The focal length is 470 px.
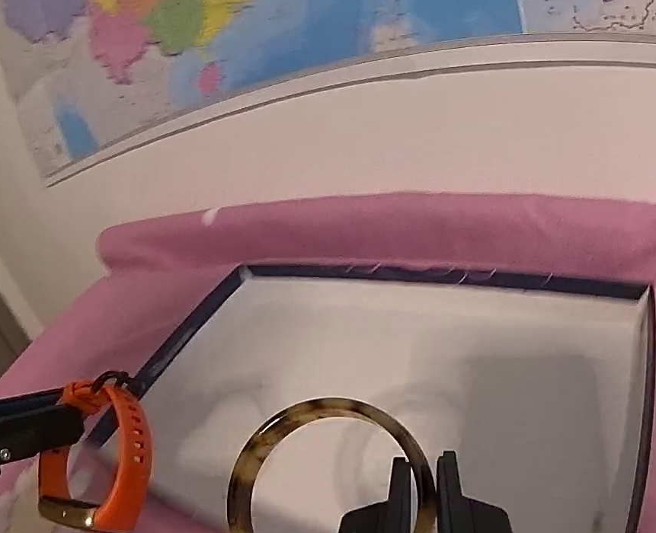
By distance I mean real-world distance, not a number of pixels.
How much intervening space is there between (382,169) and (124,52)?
12.81 inches

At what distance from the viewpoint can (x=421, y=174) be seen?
13.77 inches

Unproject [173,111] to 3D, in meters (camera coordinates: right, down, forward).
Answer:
(-0.165, -0.165, 0.455)

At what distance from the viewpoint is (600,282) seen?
0.219m

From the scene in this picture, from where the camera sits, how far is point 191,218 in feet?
1.673

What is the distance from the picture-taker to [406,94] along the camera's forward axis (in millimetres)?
320

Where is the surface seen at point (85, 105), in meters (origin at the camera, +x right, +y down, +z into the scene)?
(-0.323, -0.221, 0.532)

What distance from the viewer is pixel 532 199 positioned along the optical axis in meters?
0.297

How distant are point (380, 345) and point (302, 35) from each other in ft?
0.793

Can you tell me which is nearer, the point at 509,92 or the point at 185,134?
the point at 509,92

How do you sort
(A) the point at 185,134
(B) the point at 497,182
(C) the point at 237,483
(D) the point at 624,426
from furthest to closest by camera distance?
(A) the point at 185,134 → (B) the point at 497,182 → (D) the point at 624,426 → (C) the point at 237,483

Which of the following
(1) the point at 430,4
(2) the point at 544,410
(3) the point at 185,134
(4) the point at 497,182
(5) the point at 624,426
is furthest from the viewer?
(3) the point at 185,134

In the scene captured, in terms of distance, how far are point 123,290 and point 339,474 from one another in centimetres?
39.5

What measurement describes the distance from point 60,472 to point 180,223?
38.4cm

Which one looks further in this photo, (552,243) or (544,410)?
(552,243)

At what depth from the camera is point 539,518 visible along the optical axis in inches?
6.08

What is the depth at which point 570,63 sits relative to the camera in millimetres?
243

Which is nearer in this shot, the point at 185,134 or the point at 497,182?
the point at 497,182

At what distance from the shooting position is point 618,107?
0.239 metres

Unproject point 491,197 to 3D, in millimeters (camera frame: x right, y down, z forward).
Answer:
(113, -52, 316)

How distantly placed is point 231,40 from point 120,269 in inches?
14.82

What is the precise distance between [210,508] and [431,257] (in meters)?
0.234

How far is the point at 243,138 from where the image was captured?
0.428 metres
